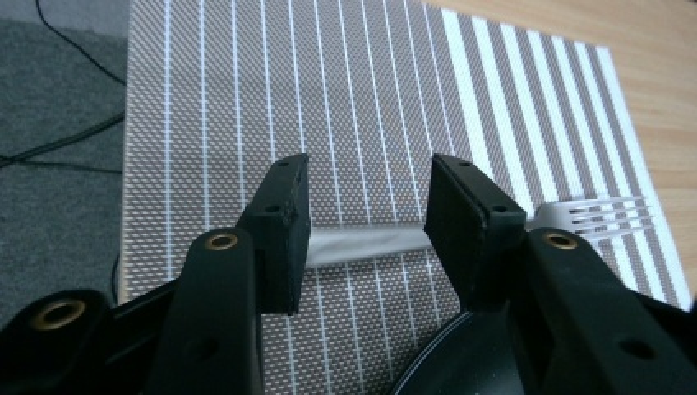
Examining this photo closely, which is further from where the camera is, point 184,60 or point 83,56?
point 83,56

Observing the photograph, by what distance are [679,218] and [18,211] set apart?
35.74 inches

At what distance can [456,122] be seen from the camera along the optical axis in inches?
7.26

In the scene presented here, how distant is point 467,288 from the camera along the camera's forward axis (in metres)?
0.086

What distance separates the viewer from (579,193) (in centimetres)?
20.7

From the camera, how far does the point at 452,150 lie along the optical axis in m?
0.178

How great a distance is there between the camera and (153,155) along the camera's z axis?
127 mm

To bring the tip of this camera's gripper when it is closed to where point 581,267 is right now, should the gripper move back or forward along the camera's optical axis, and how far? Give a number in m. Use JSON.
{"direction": "back", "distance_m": 0.041}

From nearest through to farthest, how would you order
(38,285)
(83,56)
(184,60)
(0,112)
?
(184,60) < (38,285) < (0,112) < (83,56)

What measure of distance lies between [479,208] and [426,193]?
0.085 m

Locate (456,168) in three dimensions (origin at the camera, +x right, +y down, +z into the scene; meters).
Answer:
(0.030, -0.008, 0.100)

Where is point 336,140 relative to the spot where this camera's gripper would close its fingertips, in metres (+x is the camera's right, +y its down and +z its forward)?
(-0.010, -0.020, 0.048)

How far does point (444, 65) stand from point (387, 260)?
113 mm

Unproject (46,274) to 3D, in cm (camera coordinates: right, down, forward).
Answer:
(-53.6, 13.5, 62.9)

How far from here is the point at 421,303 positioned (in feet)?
0.493

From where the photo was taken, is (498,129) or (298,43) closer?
(298,43)

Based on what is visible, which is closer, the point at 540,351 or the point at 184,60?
the point at 540,351

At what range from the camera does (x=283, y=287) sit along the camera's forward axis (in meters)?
0.084

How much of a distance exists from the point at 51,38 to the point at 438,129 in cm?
90.2

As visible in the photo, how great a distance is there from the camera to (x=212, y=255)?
0.070 meters

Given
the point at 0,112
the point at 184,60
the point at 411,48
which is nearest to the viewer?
the point at 184,60

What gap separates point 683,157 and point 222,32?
1.058ft

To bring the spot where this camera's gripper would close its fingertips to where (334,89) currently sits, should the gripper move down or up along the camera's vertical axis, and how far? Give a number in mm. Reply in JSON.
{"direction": "up", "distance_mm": 45}

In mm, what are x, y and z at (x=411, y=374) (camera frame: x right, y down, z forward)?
(21, 58, 117)

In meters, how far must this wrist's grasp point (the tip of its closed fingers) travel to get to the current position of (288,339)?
0.064

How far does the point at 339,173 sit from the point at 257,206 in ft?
0.240

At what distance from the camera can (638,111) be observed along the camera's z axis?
0.837 ft
